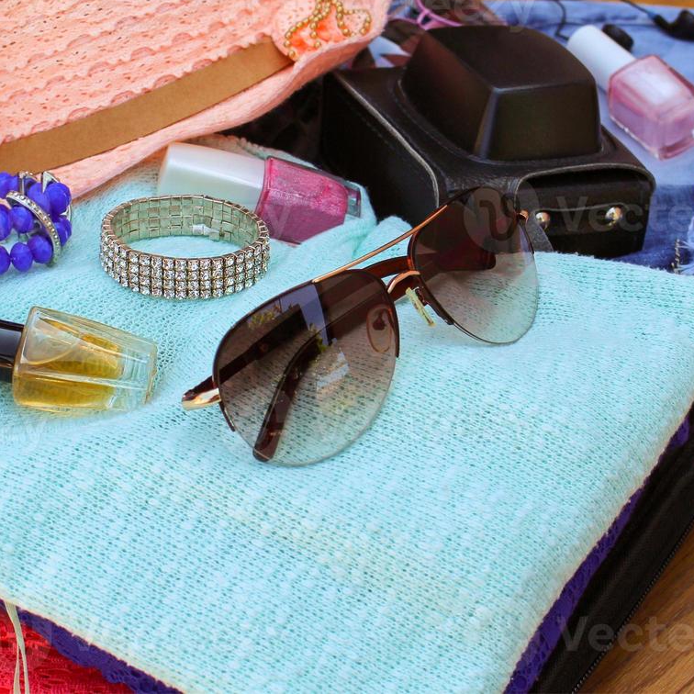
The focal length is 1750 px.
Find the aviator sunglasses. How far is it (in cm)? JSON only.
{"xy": [356, 329], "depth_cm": 59.9}
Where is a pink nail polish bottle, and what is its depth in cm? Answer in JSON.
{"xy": [263, 187], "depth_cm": 70.2}
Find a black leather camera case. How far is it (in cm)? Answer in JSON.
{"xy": [443, 167], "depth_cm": 70.2}
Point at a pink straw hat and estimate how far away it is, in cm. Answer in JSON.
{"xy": [137, 24], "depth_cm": 70.6}
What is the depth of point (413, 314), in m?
0.642
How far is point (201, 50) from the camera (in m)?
0.716
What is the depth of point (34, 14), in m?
0.698
